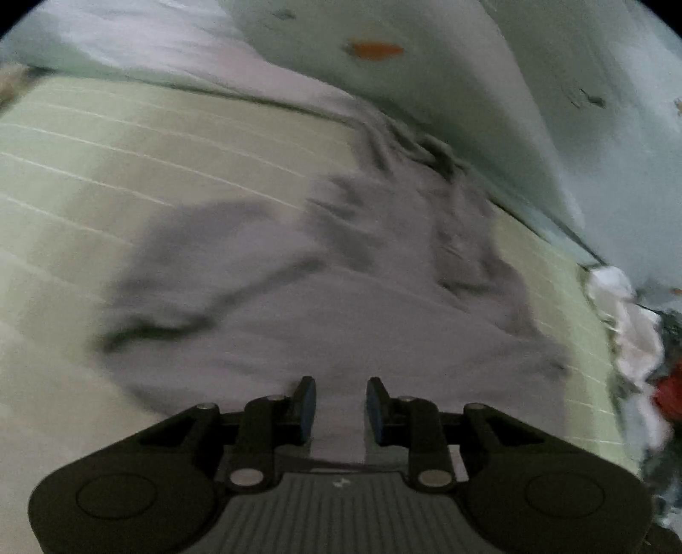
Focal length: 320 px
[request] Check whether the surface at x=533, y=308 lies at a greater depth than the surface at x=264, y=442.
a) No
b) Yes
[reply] b
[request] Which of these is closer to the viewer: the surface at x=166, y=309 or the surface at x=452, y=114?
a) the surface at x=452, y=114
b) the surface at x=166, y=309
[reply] b
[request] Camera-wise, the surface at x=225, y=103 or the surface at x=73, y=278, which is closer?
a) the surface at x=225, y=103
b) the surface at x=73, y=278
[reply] b
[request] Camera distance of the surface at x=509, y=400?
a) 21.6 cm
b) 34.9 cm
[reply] a
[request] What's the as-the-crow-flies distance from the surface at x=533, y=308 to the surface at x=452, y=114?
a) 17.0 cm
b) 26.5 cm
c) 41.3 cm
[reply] b
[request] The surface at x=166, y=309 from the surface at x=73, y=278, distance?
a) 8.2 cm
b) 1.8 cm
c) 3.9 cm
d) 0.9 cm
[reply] a
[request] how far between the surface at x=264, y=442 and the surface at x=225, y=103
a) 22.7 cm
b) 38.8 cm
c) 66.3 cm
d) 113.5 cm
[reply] b
